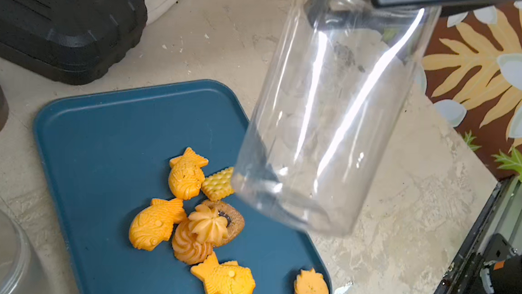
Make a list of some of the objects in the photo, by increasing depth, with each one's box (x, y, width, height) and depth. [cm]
fish-shaped cookie: [129, 198, 57, 53]; 28.5 cm
fish-shaped cookie: [168, 147, 40, 53]; 32.0 cm
round brown cookie: [202, 200, 43, 48]; 33.0 cm
yellow waffle cookie: [202, 167, 32, 34]; 33.4 cm

